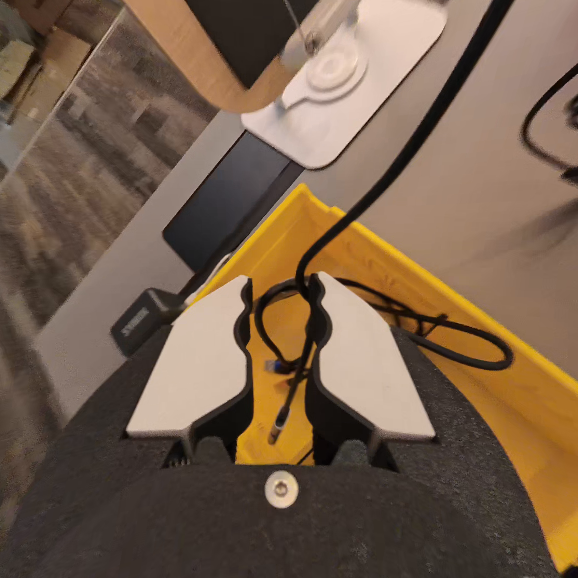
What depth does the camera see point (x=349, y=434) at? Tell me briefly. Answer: About 6.6 cm.
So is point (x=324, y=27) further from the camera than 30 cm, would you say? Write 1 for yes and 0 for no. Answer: 0
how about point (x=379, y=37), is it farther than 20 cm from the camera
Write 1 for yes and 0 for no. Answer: 1
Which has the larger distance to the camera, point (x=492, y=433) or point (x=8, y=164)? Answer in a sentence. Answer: Point (x=8, y=164), it's more distant.
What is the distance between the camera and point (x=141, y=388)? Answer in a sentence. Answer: I'd say 7.0 cm.
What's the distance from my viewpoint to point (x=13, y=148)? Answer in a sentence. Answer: I'd say 202.8 cm.
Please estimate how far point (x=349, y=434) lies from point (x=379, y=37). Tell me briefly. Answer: Straight line: 44.5 cm.
